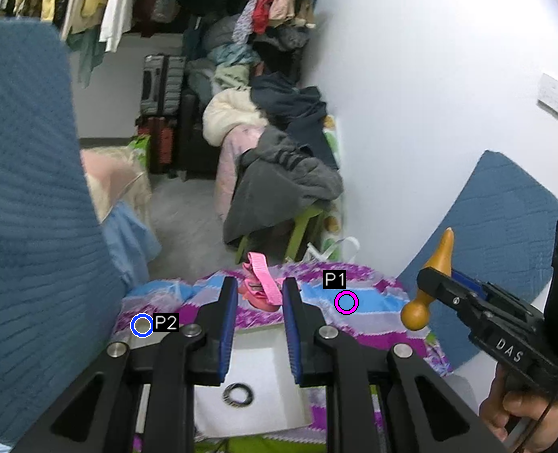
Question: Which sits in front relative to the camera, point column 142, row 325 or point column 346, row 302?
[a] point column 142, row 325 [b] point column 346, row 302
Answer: a

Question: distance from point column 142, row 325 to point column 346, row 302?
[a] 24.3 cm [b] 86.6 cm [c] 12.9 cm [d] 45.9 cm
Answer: d

